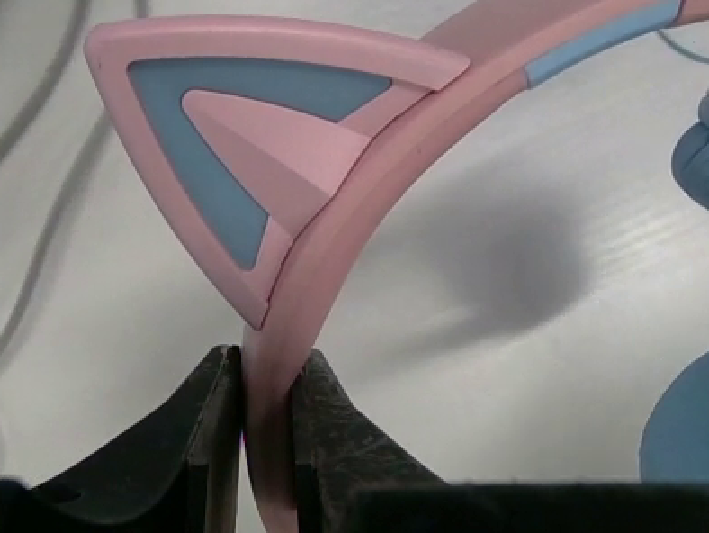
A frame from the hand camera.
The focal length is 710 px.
Identify the one closer to the camera: the pink cat-ear headband at pixel [310, 155] or the point at [569, 238]. Format: JSON
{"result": "pink cat-ear headband at pixel [310, 155]"}
How far is the cat ear at pixel [272, 162] from the point at [263, 29] in cm? Format: JSON
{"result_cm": 2}
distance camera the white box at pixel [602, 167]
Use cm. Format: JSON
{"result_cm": null}
